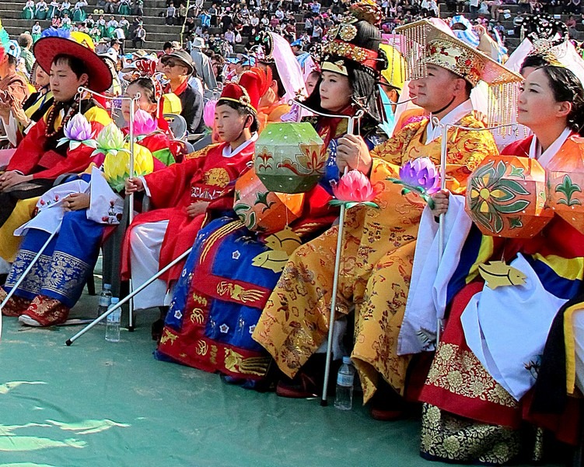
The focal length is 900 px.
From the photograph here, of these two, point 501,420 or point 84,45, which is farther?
point 84,45

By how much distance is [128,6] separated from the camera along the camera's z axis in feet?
85.1

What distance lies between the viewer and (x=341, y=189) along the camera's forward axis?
134 inches

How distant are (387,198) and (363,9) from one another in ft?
3.03

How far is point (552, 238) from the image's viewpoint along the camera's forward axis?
3148 millimetres

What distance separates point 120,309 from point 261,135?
1423 mm

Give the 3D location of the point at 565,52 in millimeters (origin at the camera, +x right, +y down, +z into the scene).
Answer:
(1102, -728, 3621)

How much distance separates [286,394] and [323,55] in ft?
4.85

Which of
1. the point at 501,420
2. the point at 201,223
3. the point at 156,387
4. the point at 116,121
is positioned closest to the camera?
the point at 501,420

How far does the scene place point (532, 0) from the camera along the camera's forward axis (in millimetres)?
23391

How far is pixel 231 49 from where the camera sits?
22672mm

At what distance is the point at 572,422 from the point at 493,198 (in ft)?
2.54

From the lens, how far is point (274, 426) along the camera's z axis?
3.31 meters

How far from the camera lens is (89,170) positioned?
16.3 feet

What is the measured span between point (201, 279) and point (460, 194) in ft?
4.08

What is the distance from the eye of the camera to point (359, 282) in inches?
141

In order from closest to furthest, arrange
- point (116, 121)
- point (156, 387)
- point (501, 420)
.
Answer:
1. point (501, 420)
2. point (156, 387)
3. point (116, 121)

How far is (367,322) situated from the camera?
3.31 m

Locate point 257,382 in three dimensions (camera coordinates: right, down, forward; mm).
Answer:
(-145, 617, 3725)

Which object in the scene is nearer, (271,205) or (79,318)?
(271,205)

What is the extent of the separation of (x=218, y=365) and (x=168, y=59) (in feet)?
13.8

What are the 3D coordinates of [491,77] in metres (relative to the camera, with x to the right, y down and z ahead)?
(0.81, -0.63, 3.62)

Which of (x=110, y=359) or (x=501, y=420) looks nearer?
(x=501, y=420)
